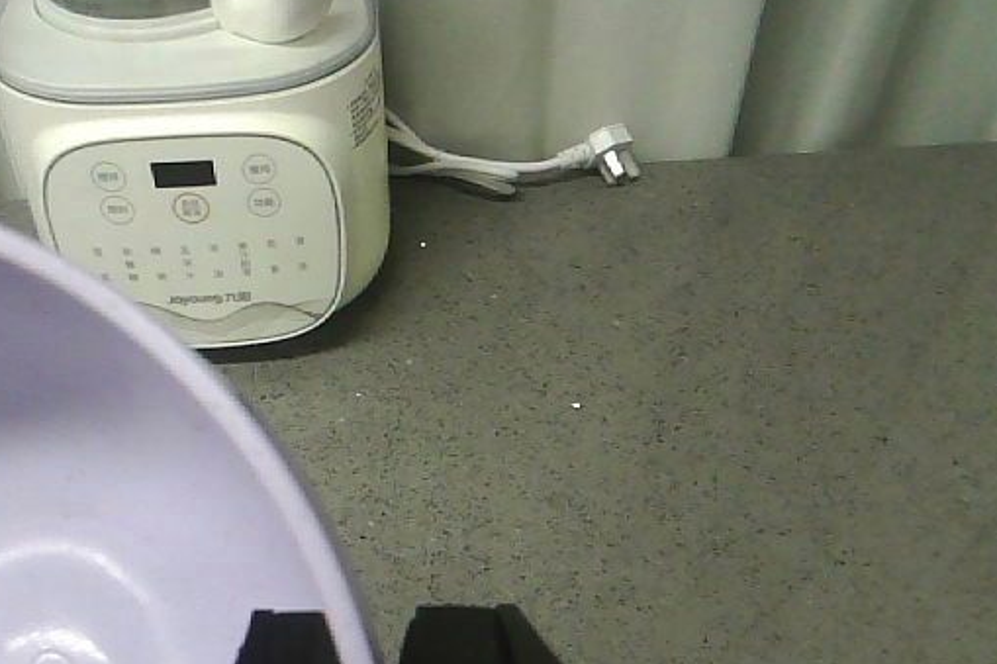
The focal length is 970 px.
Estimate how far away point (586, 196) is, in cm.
67.3
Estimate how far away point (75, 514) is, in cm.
14.8
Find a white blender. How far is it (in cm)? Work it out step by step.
Location: (194, 124)
Edge pixels: (14, 164), (386, 164)
Span in the image = 386 - 14 = 372 px
True span: about 19.2 cm
Distance = focal length * true span / span in the image = 970 * 19.2 / 372 = 50.1 cm
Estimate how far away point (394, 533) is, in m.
0.483
